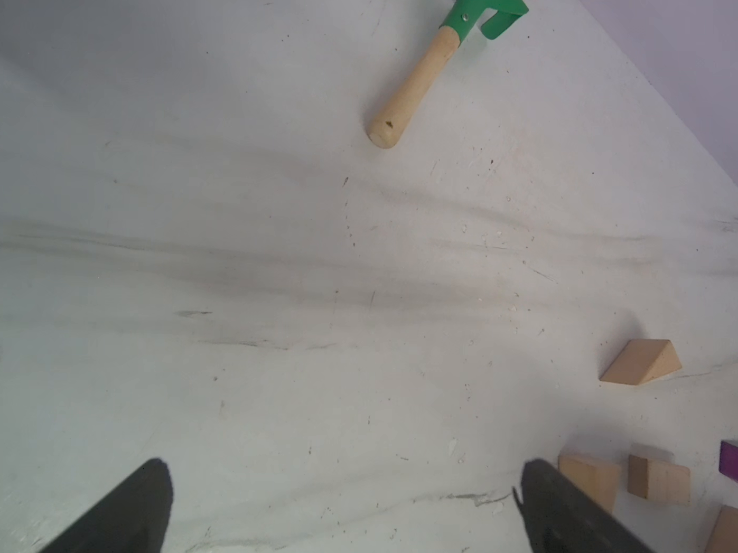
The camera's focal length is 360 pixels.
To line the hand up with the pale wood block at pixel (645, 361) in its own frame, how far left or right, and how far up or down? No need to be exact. 24 cm right, 10 cm down
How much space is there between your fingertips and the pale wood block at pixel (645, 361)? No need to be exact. approximately 31 cm
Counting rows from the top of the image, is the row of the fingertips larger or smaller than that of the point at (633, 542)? smaller
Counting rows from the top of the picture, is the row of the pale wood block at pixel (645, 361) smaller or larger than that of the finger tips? smaller
